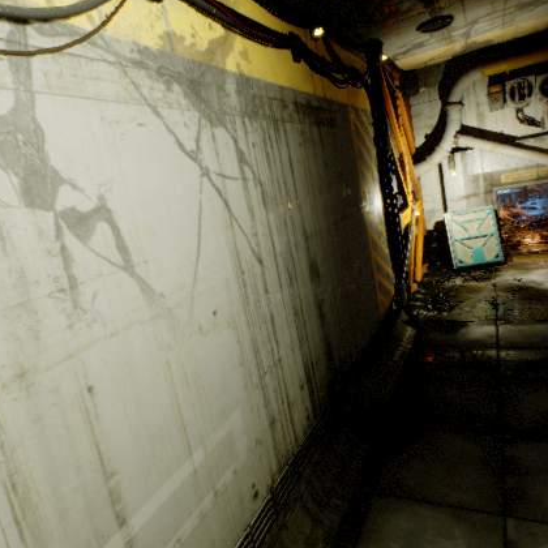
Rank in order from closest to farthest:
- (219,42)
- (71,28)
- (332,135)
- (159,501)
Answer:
(71,28)
(159,501)
(219,42)
(332,135)

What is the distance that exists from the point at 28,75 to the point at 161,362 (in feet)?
6.97

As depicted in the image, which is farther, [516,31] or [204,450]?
[516,31]

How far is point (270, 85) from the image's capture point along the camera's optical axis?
5229 mm

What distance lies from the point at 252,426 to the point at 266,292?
4.64 ft

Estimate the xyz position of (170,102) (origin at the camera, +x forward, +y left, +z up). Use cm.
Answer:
(355, 89, 149)

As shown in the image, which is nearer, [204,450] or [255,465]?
[204,450]

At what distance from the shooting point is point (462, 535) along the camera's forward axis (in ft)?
15.3

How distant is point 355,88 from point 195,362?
7285 mm

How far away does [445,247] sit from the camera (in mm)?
15565

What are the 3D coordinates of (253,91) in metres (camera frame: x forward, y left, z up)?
(4.84, 0.24, 2.16)

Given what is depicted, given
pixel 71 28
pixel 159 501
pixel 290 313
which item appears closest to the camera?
pixel 71 28

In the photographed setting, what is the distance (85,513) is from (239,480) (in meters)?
1.73

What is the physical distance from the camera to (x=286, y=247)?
5.29 metres

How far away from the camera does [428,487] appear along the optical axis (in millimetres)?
5423

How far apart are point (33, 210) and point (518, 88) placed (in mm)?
14959

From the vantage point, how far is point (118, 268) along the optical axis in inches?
117

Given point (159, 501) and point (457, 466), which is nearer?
point (159, 501)

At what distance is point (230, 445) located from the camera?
399 cm

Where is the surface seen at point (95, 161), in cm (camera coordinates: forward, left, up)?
(285, 122, 78)

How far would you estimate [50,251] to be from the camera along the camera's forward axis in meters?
2.53

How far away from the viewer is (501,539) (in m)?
4.53

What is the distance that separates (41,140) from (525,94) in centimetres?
1478
